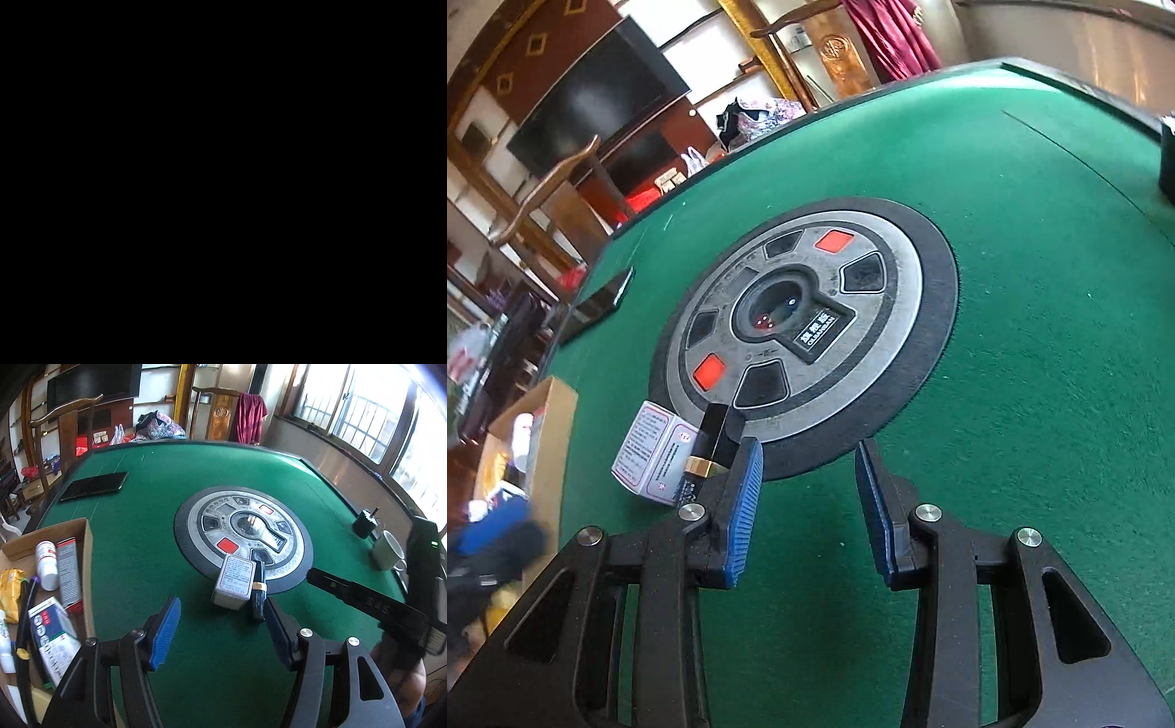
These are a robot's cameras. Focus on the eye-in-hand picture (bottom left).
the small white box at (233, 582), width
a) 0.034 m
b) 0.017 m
a) 0.034 m
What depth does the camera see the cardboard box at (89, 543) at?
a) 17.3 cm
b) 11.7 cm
a) 17.3 cm
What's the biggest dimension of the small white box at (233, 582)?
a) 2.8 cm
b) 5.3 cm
b) 5.3 cm
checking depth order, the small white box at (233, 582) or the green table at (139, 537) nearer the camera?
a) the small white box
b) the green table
a) the small white box
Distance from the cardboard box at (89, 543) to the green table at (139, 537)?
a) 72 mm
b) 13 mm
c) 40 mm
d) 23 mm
a) 72 mm
